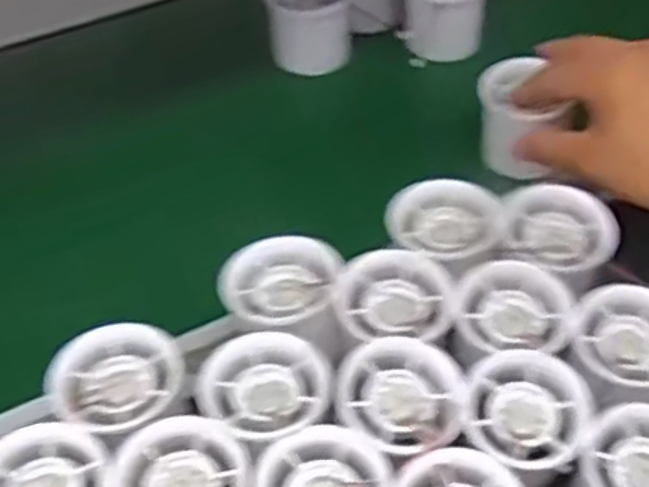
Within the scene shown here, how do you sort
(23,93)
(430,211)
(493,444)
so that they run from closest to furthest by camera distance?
(493,444) < (430,211) < (23,93)

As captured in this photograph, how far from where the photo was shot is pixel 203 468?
378mm

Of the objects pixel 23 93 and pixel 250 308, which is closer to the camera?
pixel 250 308

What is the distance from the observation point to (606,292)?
42.2cm

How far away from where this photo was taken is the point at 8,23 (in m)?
0.865

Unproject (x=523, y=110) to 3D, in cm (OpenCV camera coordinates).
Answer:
(11.7, -7.8, 51.2)

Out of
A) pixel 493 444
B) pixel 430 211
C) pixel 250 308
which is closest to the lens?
pixel 493 444

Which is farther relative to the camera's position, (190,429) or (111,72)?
(111,72)

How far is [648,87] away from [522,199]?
85 millimetres

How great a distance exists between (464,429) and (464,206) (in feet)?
0.440

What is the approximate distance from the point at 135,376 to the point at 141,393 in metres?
0.012

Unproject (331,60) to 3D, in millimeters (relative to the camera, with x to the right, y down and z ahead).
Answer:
(5, -126, 617)

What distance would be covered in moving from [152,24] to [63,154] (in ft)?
0.446

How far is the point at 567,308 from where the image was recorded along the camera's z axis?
0.416 m

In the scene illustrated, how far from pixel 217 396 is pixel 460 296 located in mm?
126

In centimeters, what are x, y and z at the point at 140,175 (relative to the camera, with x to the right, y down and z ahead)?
(-16.4, -6.0, 80.1)

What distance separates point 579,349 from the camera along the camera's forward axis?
40.3 cm

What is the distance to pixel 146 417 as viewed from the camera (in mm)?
388

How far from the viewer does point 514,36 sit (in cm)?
204.3

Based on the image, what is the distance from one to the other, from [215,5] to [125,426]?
495 millimetres

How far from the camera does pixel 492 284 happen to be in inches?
16.99

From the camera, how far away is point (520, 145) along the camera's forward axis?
1.669 feet
